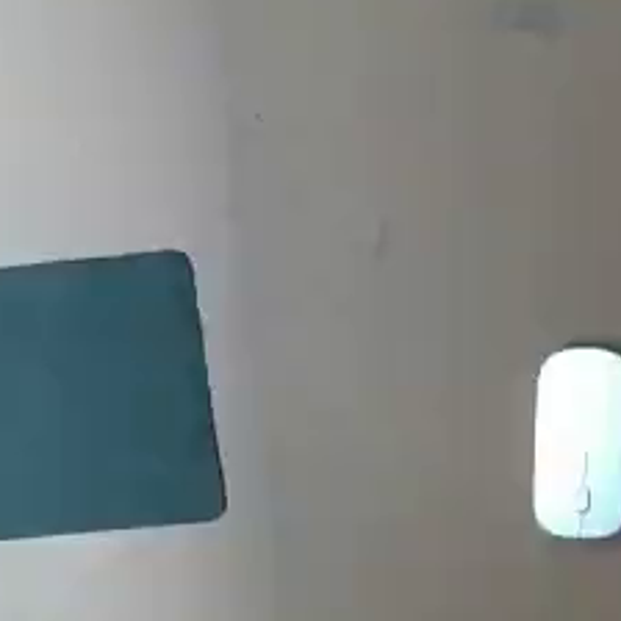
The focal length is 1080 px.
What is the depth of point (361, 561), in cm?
63.9
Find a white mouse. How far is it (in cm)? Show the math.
Position in the image: (586, 414)
Edge pixels: (583, 539), (590, 348)
Span in pixels = √((590 - 583)² + (539 - 348)²) = 191 px
Actual span ≈ 11.0 cm
Depth = focal length × actual span / span in pixels = 1080 × 11.0 / 191 = 62.2 cm
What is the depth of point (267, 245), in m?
0.617
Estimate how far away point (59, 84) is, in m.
0.609
